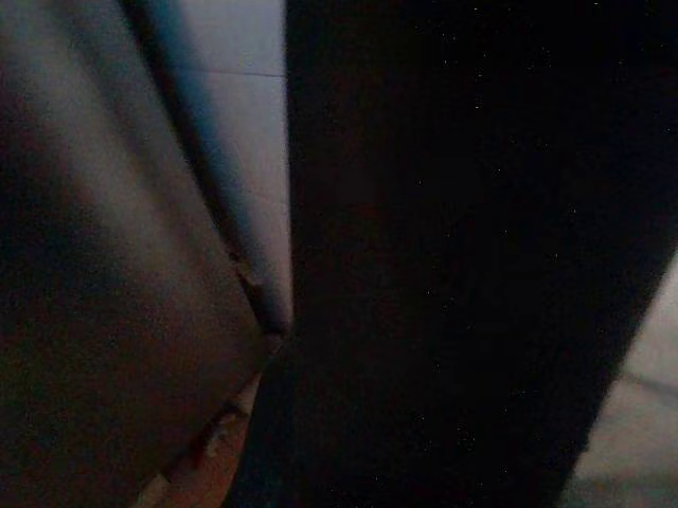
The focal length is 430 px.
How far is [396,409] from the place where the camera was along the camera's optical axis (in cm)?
6.1

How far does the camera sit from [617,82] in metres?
0.045

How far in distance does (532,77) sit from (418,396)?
4.3 cm

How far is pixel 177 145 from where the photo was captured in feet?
2.314

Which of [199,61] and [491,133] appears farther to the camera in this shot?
[199,61]

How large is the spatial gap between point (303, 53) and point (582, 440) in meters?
0.065

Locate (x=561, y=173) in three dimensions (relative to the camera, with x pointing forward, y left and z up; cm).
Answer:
(4.8, -2.5, 0.9)

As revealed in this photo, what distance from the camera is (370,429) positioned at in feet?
0.206

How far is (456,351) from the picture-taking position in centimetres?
5.8

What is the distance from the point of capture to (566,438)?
6.2 cm

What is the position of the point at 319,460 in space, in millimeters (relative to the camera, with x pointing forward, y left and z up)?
(66, 3, -33)

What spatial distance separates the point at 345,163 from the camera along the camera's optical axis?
4.9cm

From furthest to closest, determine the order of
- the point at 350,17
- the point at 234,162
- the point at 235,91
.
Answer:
the point at 234,162
the point at 235,91
the point at 350,17

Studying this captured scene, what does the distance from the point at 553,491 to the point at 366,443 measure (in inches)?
1.19

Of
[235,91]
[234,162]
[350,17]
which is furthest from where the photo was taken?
[234,162]

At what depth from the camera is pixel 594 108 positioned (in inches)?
1.80

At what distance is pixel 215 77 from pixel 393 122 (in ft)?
2.386

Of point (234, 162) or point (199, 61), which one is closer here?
point (199, 61)

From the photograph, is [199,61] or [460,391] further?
[199,61]

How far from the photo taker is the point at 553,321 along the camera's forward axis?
5.5 centimetres

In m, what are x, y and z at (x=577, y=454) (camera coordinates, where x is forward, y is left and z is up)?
(0.063, -0.035, -0.030)
